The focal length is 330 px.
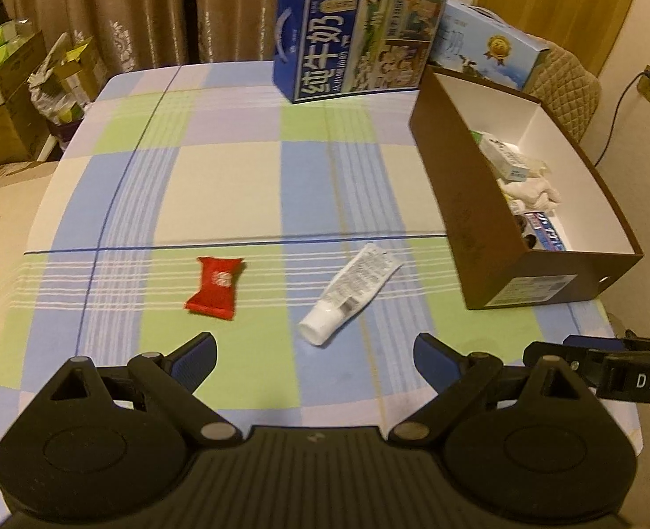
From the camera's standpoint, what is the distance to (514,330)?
13.19 inches

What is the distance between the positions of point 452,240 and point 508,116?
315mm

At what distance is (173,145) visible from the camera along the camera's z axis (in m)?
0.419

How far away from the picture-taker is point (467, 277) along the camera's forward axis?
1.140 feet

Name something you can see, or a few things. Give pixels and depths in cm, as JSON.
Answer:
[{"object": "white tube", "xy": [351, 295], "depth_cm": 32.0}, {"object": "red snack packet", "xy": [214, 287], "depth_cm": 29.8}, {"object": "brown cardboard box", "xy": [456, 206], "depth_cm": 36.8}, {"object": "checked tablecloth", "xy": [226, 188], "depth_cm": 38.9}]

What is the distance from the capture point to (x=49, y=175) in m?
0.687

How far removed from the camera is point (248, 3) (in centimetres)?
107.9

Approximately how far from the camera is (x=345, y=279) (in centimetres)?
33.0

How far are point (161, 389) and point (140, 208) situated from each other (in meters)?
0.349

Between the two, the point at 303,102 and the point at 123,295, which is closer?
the point at 123,295

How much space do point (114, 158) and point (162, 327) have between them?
0.920ft

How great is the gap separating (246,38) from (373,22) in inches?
44.30

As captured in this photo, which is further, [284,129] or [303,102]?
[303,102]

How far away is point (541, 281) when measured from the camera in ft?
0.964

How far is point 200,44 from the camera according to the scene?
119.7 cm

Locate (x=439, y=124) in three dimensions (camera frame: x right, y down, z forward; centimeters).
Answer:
(15.6, -18.9, 40.0)

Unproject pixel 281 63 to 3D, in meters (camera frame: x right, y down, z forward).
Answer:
(-0.072, -0.336, 0.477)
